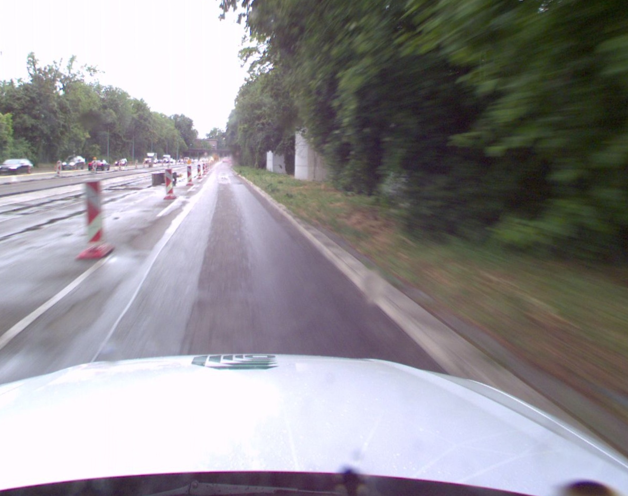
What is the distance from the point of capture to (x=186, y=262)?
7722 millimetres

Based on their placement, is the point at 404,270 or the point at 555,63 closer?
the point at 555,63

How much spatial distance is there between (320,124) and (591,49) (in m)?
5.10

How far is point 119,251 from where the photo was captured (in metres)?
8.38

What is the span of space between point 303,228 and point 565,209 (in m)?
5.30

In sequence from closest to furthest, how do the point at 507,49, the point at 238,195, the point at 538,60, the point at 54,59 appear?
the point at 507,49, the point at 538,60, the point at 238,195, the point at 54,59

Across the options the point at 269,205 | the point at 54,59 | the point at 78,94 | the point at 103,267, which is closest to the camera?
the point at 103,267

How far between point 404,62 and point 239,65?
30348mm

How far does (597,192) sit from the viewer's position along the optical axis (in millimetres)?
6412

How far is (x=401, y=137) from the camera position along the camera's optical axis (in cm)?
842

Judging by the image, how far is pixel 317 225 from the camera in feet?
36.6

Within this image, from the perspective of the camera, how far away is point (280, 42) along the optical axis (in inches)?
426

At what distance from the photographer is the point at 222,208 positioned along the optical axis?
16.2 meters

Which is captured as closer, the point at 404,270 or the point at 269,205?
the point at 404,270

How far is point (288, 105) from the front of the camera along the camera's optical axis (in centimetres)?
3179

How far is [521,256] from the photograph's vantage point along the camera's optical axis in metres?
7.95

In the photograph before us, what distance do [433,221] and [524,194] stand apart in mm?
1491

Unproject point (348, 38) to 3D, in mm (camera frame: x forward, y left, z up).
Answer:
(8616, -581, 3549)

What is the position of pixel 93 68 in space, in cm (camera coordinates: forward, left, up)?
(6610, 3146, 2491)

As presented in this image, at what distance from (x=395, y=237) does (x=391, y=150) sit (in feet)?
4.65

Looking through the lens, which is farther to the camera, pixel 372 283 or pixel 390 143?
pixel 390 143

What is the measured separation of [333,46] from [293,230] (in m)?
3.89

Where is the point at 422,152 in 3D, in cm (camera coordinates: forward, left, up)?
(867, -172, 157)
